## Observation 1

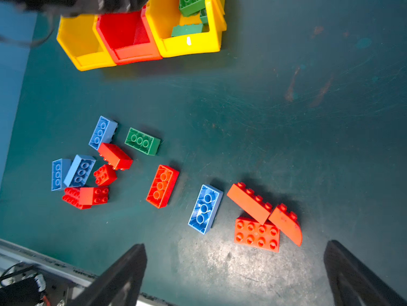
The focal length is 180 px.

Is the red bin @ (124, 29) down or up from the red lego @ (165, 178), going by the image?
up
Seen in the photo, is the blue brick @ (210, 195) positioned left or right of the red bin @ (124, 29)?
right
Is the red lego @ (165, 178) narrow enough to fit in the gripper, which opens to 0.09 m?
Yes.
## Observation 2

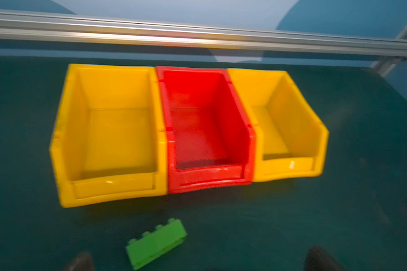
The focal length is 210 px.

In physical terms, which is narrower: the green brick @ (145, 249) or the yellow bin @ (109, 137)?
green brick
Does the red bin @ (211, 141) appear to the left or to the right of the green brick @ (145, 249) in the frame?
right
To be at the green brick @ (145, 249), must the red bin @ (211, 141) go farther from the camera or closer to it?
closer
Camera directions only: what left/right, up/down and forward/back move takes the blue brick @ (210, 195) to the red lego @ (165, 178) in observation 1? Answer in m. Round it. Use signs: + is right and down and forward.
[-0.08, -0.02, 0.04]
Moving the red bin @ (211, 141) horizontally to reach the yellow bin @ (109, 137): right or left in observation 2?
left
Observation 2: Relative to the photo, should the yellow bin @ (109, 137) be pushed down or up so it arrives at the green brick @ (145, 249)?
down
